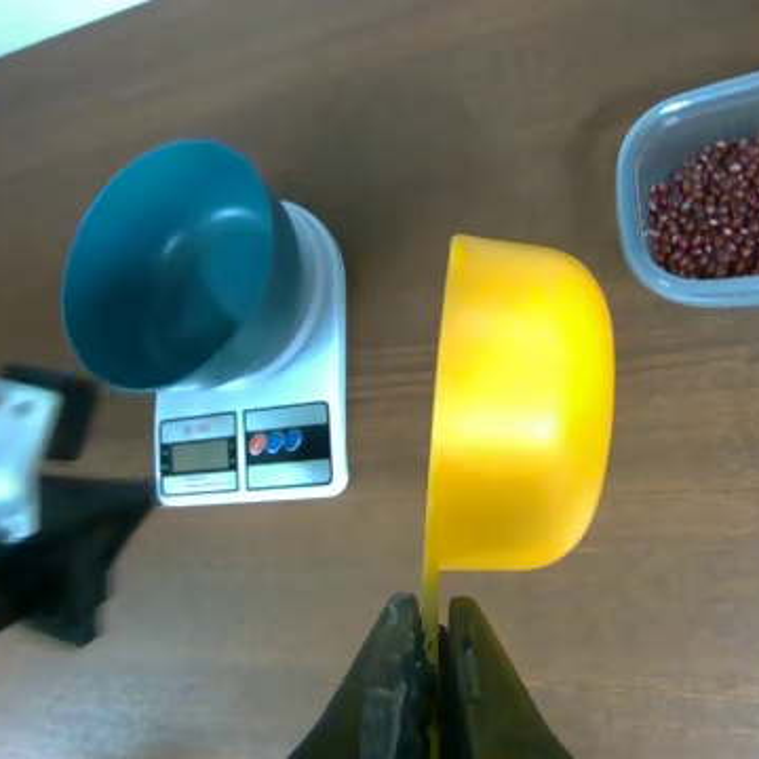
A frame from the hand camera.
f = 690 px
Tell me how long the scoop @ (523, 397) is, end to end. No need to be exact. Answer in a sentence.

I'd say 52 mm.

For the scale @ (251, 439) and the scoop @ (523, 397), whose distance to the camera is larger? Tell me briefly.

The scale, I'd say.

